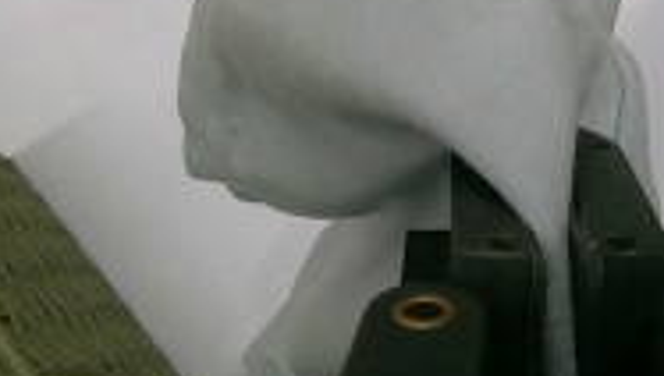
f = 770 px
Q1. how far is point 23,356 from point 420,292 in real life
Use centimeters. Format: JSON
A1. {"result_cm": 29}

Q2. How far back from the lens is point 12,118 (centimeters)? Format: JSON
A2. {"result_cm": 47}

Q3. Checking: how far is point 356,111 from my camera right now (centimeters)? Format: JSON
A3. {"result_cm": 11}

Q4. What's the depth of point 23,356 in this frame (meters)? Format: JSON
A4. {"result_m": 0.33}

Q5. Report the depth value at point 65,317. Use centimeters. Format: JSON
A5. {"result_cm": 38}

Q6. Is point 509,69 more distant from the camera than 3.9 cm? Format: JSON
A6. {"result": true}

